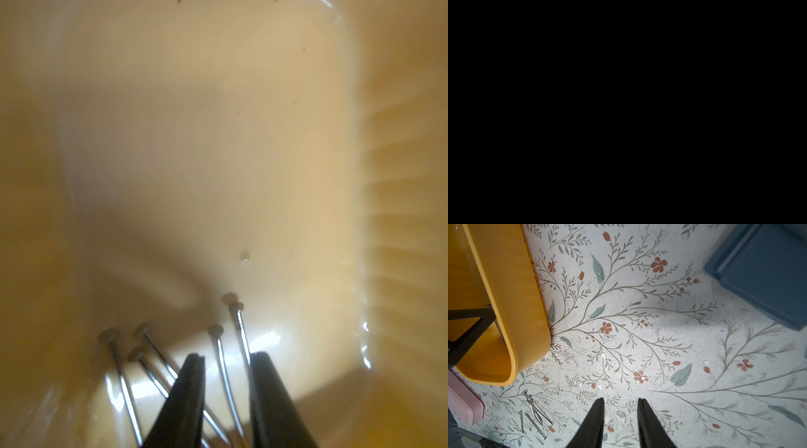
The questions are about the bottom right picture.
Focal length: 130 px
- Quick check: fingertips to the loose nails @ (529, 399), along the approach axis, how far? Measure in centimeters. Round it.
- 12 cm
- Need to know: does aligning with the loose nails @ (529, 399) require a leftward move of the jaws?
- Yes
